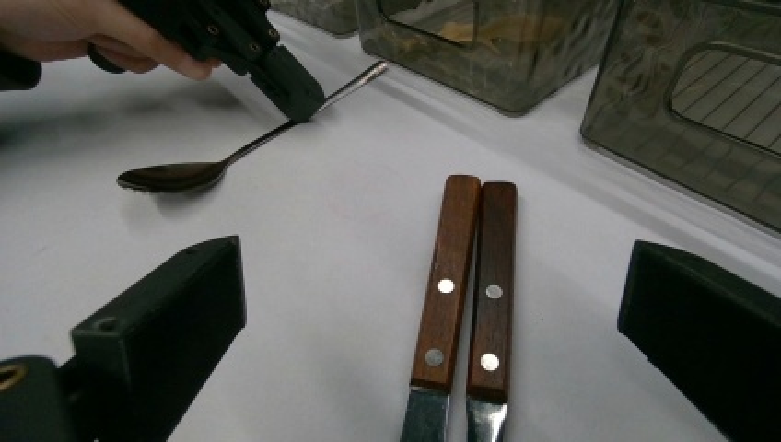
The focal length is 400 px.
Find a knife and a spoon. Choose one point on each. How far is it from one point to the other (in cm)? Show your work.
Knife: pixel (426, 402), depth ≈ 12.3 cm
Spoon: pixel (179, 177), depth ≈ 20.6 cm
Gap in the image plane ≈ 14.3 cm
Depth gap = 20.6 - 12.3 = 8.3 cm
Total distance = sqrt(gap in the image plane^2 + depth gap^2) = sqrt(14.3^2 + 8.3^2) = 16.5 cm
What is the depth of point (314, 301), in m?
0.160
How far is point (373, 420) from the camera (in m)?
0.127
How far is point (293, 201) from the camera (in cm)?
20.0
